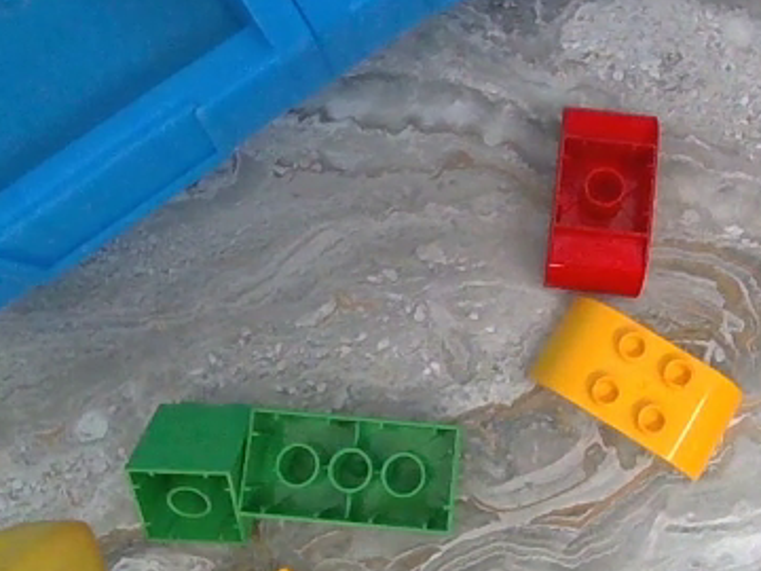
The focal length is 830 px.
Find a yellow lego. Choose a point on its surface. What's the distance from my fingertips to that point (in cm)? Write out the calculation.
Where the fingertips would meet: at (510, 565), depth: about 9.3 cm
Yellow lego: at (603, 362), depth: about 25.6 cm
Ahead = object depth - fingertip depth = 25.6 - 9.3 = 16.3 cm
Right of the fingertips: about 3.1 cm
Down from the fingertips: about -0.1 cm
Distance = sqrt(ahead^2 + right^2 + down^2) = sqrt(16.3^2 + 3.1^2 + (-0.1)^2) = 16.6 cm
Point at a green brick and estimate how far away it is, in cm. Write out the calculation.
Pixel: (326, 468)
Opposite edges: (247, 462), (457, 479)
Size in pixels = sqrt((457 - 247)^2 + (479 - 462)^2) = 211 px
Real size: about 6.4 cm
Depth = focal length * real size / size in pixels = 830 * 6.4 / 211 = 25.2 cm
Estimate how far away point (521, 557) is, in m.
0.26
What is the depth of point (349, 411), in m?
0.27
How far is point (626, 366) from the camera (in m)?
0.26
